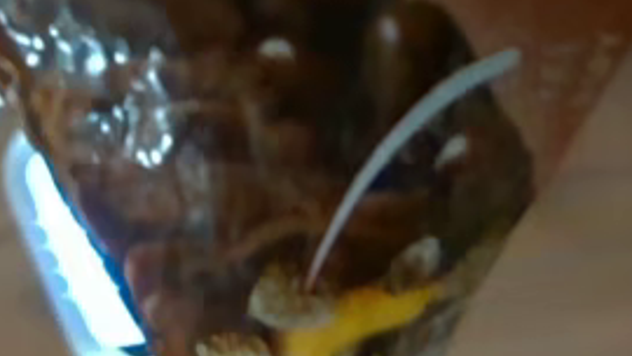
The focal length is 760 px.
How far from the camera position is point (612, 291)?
261 millimetres

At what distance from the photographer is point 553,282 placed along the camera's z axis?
0.27 m

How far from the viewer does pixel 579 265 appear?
266 mm

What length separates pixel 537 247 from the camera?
27.2 cm

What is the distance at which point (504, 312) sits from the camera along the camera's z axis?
10.75 inches

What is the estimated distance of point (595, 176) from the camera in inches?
10.57
